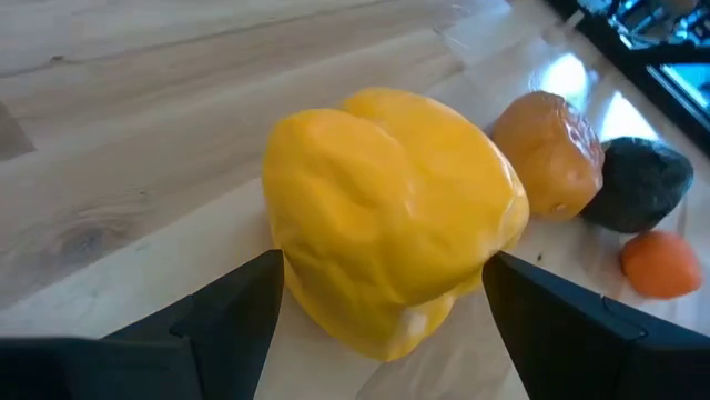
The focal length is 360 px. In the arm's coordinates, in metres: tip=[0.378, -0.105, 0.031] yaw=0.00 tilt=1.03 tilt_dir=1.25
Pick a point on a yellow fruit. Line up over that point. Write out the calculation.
Yellow fruit: pixel (394, 217)
Where the gripper would land: (390, 266)
Error right in the image ~ -0.014 m
Error up in the image ~ 0.000 m
Image right, in the arm's axes = (cos(yaw), sin(yaw)) = (cos(0.00), sin(0.00)) = (1.000, 0.000)
Image up, in the arm's axes = (-sin(yaw), cos(yaw)) = (0.000, 1.000)
Move = error right * image right + error up * image up = -0.014 * (1.000, 0.000) + 0.000 * (0.000, 1.000) = (-0.014, 0.000) m
New position = tip + move = (0.378, -0.105) + (-0.014, 0.000) = (0.364, -0.105) m
Distance to move = sqrt((-0.014)**2 + 0.000**2) = 0.014 m
Lined up already (within 0.02 m)? 0.014 < 0.02, so yes
